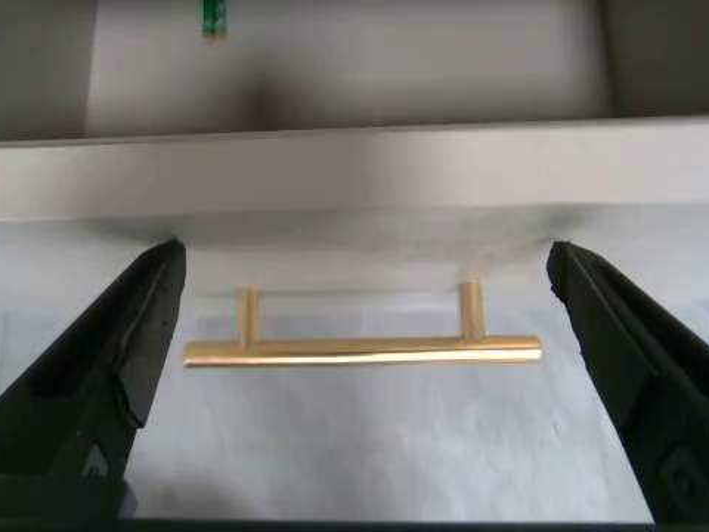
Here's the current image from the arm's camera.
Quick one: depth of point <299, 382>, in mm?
~300 mm
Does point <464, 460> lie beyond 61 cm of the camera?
Nope
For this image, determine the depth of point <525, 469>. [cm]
~30 cm
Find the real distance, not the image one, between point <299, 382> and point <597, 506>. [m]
~0.19 m
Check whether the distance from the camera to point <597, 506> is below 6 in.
Nope
